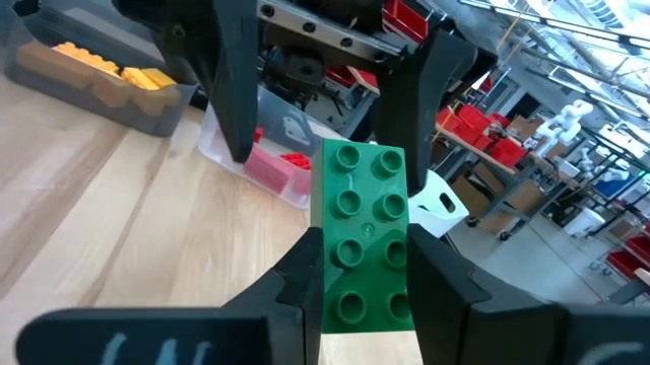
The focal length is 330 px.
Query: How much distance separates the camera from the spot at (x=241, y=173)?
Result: 0.42 m
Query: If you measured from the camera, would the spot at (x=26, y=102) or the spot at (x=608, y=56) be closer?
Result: the spot at (x=26, y=102)
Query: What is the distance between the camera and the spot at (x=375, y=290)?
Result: 0.10 m
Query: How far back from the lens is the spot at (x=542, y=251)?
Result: 4.12 m
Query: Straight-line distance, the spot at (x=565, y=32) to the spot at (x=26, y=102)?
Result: 5.66 m
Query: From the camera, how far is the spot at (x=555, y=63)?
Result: 4.55 m
